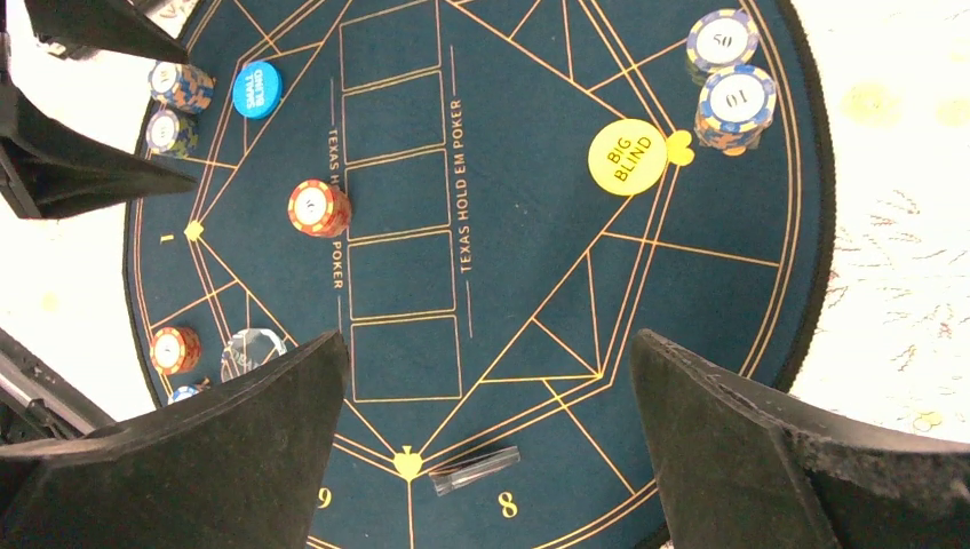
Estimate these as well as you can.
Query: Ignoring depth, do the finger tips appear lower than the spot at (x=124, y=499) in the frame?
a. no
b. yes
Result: a
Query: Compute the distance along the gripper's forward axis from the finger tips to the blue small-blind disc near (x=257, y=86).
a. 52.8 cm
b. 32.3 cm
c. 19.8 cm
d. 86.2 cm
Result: b
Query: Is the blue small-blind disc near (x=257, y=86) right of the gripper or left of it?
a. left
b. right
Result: a
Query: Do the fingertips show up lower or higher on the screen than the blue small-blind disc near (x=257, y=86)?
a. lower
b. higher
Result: a
